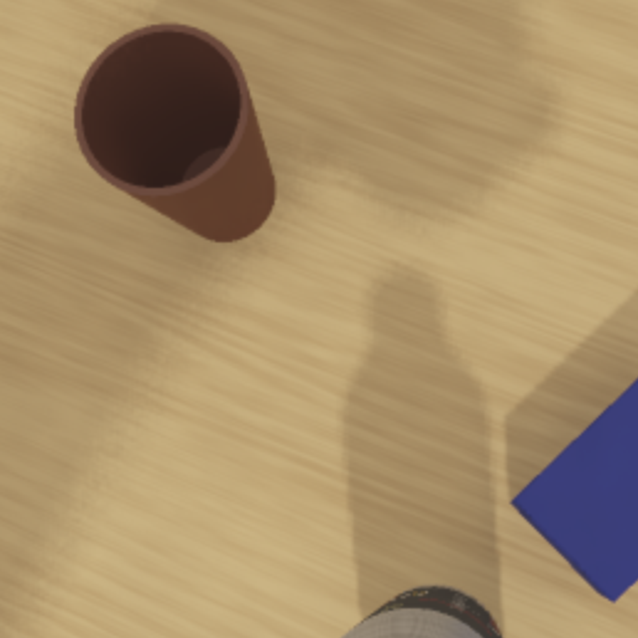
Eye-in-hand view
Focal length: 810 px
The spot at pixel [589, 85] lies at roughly 0.366 metres from the camera.
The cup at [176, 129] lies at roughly 0.372 metres from the camera.
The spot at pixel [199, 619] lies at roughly 0.341 metres from the camera.
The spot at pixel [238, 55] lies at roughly 0.404 metres from the camera.
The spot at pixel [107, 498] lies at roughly 0.363 metres from the camera.
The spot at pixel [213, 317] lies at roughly 0.374 metres from the camera.
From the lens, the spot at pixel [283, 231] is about 0.378 metres away.
